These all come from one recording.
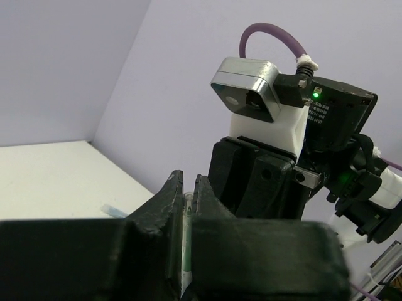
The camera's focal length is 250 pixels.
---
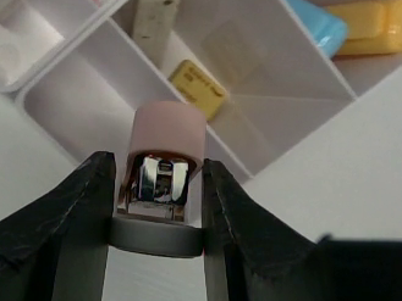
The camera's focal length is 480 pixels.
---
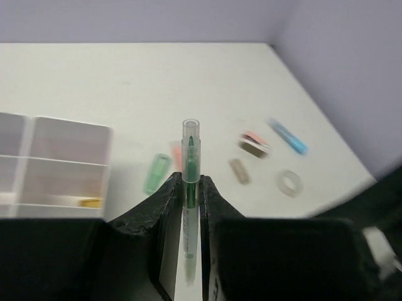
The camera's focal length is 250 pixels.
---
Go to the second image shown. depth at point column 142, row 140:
0.135 metres
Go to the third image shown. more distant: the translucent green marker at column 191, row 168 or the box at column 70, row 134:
The box
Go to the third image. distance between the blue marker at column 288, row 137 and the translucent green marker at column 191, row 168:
0.521 metres
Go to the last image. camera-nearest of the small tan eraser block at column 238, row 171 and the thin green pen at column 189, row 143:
The thin green pen
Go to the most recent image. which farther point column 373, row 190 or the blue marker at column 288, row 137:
The blue marker at column 288, row 137
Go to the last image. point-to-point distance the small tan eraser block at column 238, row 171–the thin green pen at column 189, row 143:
0.391 metres
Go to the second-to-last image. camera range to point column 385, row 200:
0.364 metres
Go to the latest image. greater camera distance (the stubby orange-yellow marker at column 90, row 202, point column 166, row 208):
The stubby orange-yellow marker at column 90, row 202
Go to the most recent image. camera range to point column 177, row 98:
0.580 metres
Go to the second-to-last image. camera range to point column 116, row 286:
0.072 metres
